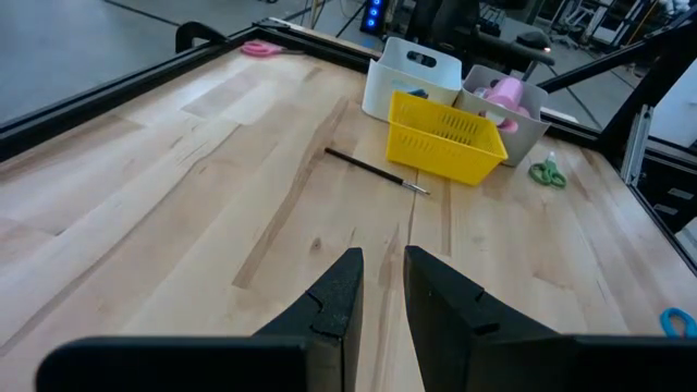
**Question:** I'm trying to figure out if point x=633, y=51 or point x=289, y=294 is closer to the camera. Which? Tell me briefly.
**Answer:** Point x=289, y=294 is closer to the camera.

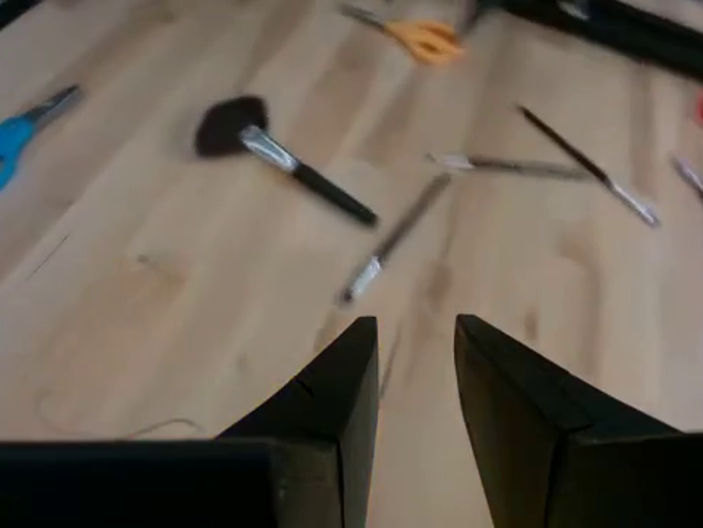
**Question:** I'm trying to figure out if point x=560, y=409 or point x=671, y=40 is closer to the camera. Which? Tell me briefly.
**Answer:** Point x=560, y=409 is closer to the camera.

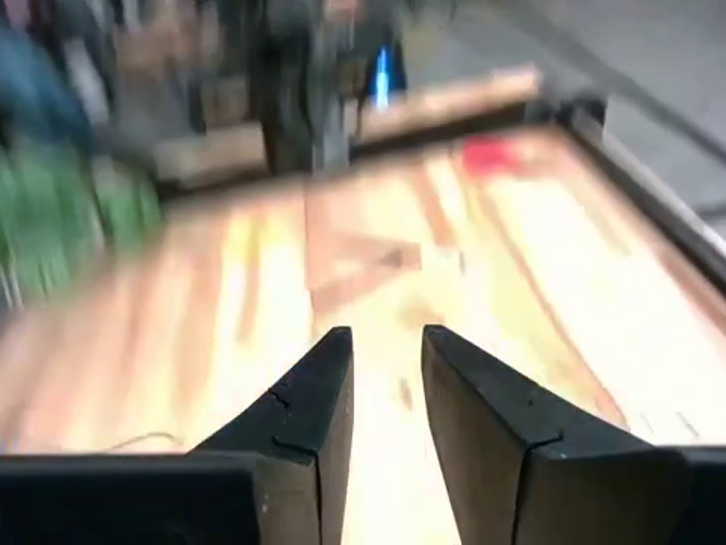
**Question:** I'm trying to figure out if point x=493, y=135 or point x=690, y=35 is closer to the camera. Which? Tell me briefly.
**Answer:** Point x=493, y=135 is closer to the camera.

